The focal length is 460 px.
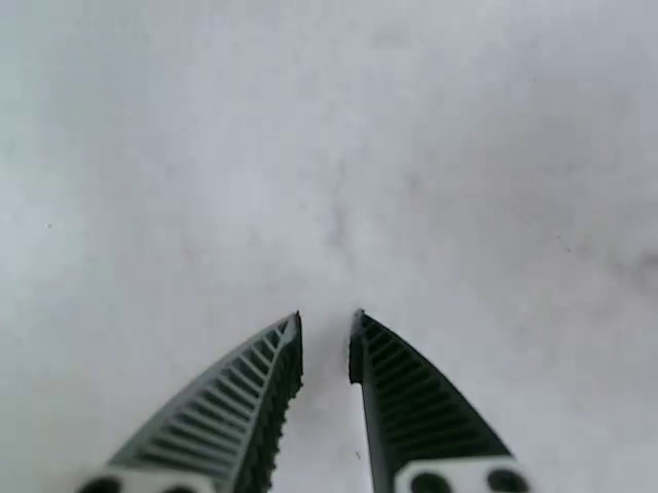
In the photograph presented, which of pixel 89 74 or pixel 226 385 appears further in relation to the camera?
pixel 89 74

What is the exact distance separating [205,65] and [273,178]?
40 mm

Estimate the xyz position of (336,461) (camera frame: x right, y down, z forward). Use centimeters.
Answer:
(0.2, 6.1, 13.1)

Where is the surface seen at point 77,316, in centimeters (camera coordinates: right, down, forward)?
(-7.9, 2.2, 14.6)

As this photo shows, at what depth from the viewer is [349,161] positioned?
13.1 cm

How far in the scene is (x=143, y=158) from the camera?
0.142 metres

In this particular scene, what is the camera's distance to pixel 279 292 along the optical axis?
0.135m

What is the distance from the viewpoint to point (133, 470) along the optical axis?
0.244ft

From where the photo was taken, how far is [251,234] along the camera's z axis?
0.136 metres

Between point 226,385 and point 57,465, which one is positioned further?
point 57,465

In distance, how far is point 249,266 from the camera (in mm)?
136

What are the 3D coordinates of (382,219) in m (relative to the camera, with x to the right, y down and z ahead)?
(0.015, -0.008, 0.129)

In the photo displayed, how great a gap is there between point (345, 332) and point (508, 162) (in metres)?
0.064

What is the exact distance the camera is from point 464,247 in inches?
4.94

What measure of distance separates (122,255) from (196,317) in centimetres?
3.1

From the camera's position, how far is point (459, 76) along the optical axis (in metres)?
0.126

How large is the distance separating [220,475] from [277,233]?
72mm

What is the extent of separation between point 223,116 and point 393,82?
0.165 ft

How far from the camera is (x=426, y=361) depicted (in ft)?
0.360
